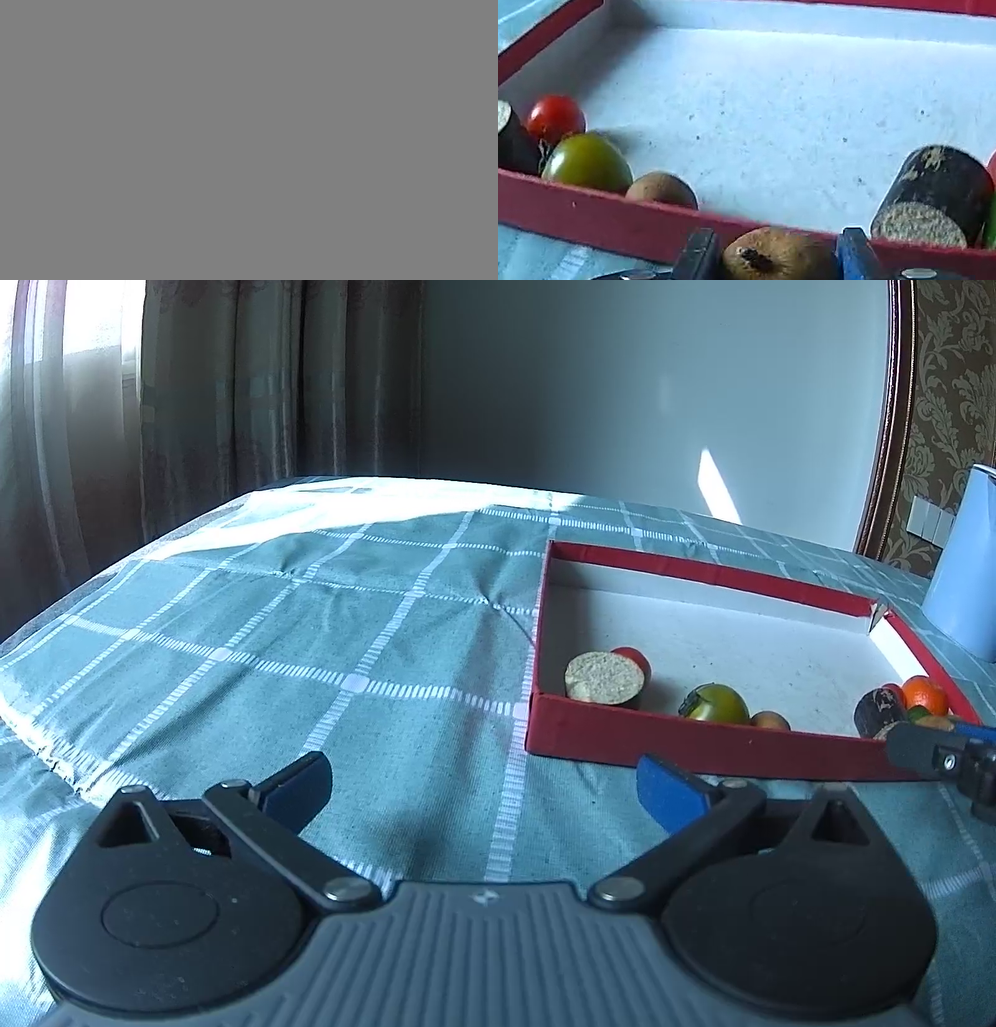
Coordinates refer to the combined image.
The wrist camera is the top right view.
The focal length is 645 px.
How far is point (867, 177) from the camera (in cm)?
25.1
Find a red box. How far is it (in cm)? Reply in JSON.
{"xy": [646, 232], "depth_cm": 20.5}
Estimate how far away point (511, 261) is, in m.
0.222
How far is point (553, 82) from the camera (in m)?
0.333
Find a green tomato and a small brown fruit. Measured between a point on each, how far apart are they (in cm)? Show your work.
Green tomato: pixel (587, 164), depth ≈ 22.1 cm
Small brown fruit: pixel (662, 190), depth ≈ 21.5 cm
Difference in the image plane ≈ 2.9 cm
Depth difference = 22.1 - 21.5 = 0.6 cm
Distance = √(difference in the image plane² + depth difference²) = √(2.9² + 0.6²) = 3.0 cm
